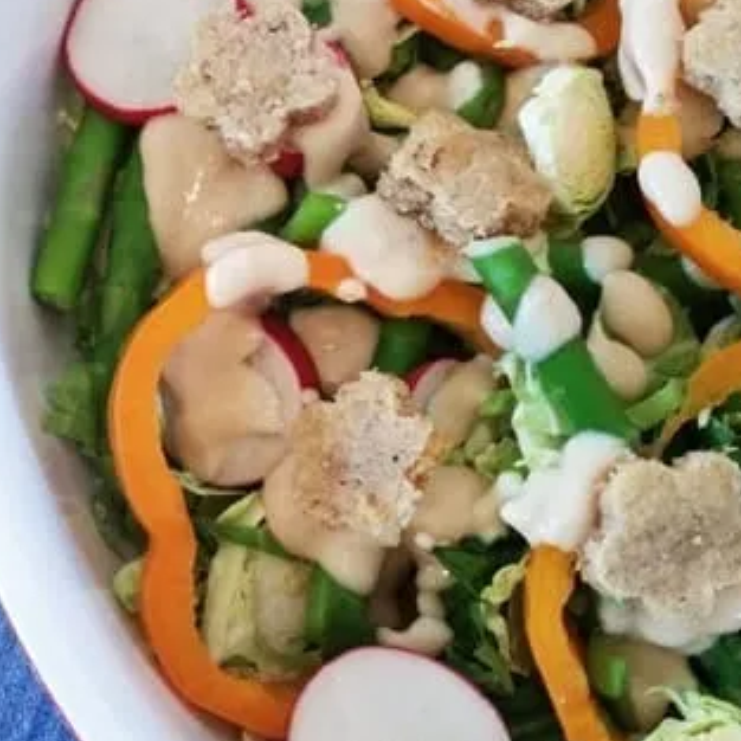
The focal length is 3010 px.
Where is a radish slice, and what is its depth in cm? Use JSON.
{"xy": [140, 27], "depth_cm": 49.3}
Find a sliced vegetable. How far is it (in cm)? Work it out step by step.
Location: (171, 500)
Edges: (166, 675), (308, 254)
Span in pixels = sqrt((308 - 166)^2 + (675 - 254)^2) = 444 px
Real span ≈ 6.9 cm
Distance = focal length * real span / span in pixels = 3010 * 6.9 / 444 = 46.8 cm
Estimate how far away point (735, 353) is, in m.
0.460
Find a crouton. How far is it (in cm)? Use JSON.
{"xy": [673, 536], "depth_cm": 44.5}
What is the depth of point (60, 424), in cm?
47.9
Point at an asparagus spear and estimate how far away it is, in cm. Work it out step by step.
Location: (126, 263)
Edges: (110, 372), (138, 150)
Span in pixels = sqrt((138 - 110)^2 + (372 - 150)^2) = 224 px
Real span ≈ 3.6 cm
Distance = focal length * real span / span in pixels = 3010 * 3.6 / 224 = 48.4 cm
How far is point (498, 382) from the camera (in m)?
0.472
